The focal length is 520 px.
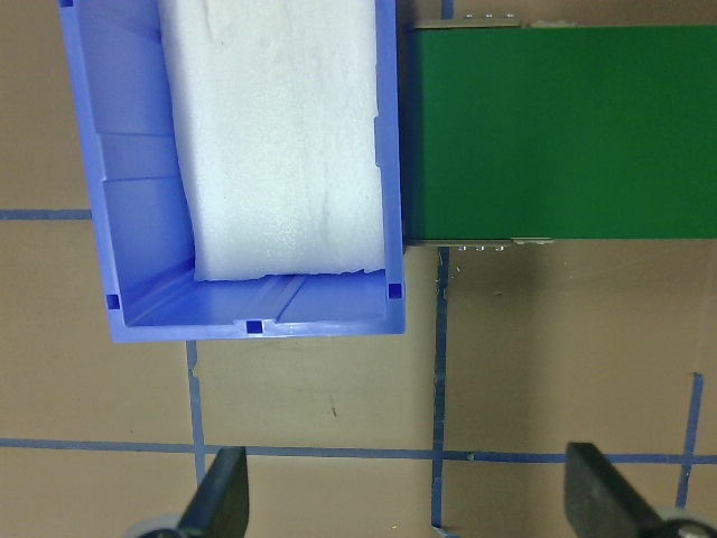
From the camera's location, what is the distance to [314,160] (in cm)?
42.2

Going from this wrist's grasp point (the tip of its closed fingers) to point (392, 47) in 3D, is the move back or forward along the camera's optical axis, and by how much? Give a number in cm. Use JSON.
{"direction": "forward", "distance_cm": 14.0}

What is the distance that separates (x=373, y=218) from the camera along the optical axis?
42.9 cm

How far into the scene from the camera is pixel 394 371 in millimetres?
492

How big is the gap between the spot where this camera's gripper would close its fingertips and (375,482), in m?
0.39

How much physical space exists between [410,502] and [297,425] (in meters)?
0.14

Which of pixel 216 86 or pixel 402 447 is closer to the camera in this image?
pixel 216 86

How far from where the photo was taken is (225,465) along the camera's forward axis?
0.13m

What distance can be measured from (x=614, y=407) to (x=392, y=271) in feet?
0.98

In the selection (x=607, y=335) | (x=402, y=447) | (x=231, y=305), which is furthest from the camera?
(x=402, y=447)

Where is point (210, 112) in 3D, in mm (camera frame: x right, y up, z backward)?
(-122, 128, -419)

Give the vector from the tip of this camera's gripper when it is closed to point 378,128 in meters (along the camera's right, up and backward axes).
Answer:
(-0.003, 0.143, -0.151)

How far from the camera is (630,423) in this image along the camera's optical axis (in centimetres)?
49.1

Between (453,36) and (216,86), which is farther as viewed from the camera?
(216,86)

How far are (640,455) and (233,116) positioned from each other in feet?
1.59

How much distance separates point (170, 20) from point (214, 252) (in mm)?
186

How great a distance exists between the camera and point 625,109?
1.218 ft

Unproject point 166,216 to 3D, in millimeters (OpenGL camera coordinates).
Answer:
(-155, 43, -413)

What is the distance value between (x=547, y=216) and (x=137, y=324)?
30.2cm

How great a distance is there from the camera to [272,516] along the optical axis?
0.53m

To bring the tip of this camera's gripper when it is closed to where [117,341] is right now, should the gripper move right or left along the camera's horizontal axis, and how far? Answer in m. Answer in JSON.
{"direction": "left", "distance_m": 0.178}

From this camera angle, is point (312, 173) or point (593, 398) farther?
point (593, 398)

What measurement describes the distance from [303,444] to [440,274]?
21.7cm

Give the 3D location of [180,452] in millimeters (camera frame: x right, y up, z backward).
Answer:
(-182, -183, -524)

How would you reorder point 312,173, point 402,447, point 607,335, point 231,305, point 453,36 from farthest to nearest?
point 402,447, point 607,335, point 312,173, point 231,305, point 453,36

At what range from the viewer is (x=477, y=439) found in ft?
1.65

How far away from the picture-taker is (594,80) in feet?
1.21
